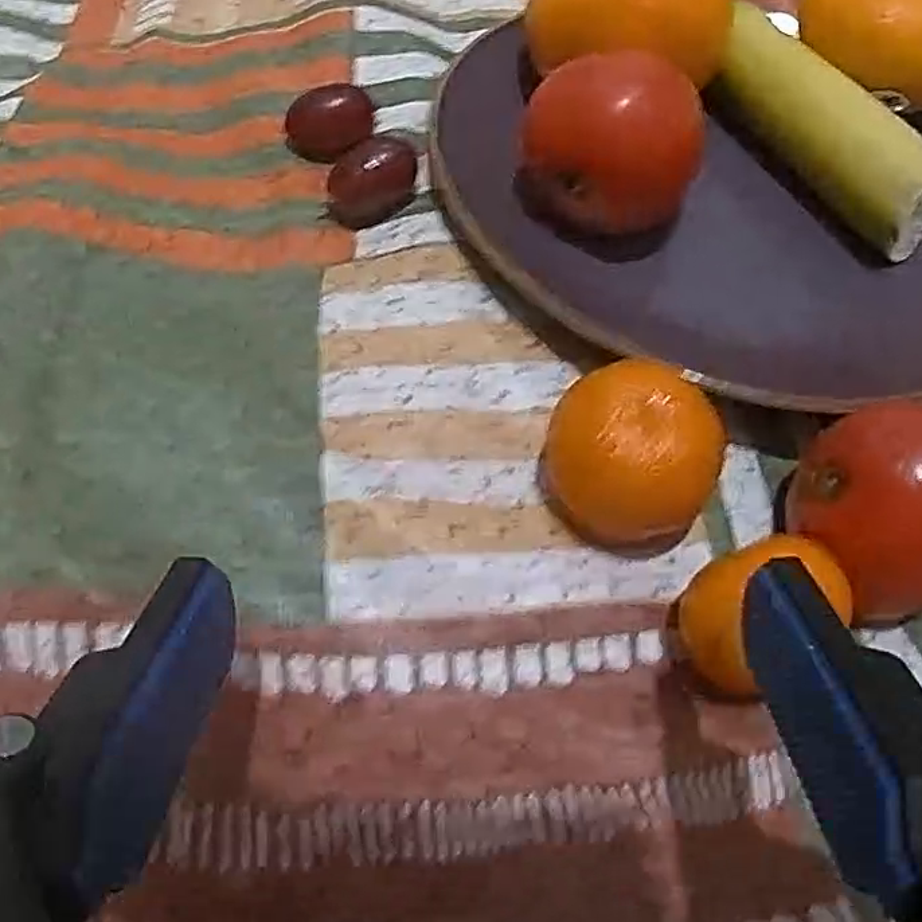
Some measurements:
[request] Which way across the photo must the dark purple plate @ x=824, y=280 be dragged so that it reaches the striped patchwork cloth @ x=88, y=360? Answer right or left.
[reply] left
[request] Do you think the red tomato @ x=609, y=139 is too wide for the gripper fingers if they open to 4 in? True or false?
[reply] False.
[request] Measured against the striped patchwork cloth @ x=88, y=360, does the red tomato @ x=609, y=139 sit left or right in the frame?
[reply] right
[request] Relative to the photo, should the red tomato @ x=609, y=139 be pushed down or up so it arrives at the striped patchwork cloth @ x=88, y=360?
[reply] down
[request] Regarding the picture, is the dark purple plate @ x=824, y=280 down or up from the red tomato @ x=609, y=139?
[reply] down
